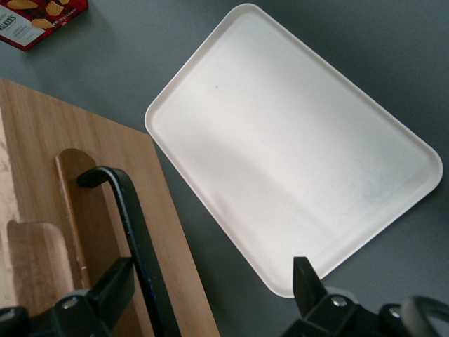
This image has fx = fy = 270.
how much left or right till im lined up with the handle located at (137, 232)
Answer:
left: 4.2 cm
